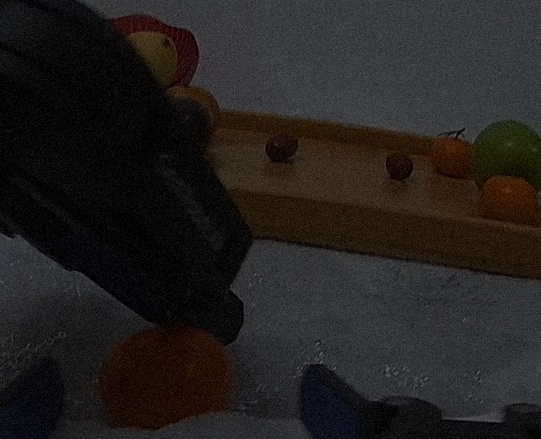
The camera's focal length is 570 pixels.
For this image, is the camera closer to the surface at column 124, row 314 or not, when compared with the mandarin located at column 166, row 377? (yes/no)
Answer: No.
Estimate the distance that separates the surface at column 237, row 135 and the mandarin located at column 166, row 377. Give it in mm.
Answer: The 3D distance between the surface at column 237, row 135 and the mandarin located at column 166, row 377 comes to 367mm.
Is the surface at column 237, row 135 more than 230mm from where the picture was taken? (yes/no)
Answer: Yes.
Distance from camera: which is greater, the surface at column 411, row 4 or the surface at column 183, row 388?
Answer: Comparing the surface at column 183, row 388 and the surface at column 411, row 4, the more distant object is the surface at column 411, row 4.
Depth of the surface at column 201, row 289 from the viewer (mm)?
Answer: From the viewpoint of this photo, the surface at column 201, row 289 is 137mm away.
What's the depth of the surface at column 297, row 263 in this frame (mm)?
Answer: The range from the camera to the surface at column 297, row 263 is 279mm.
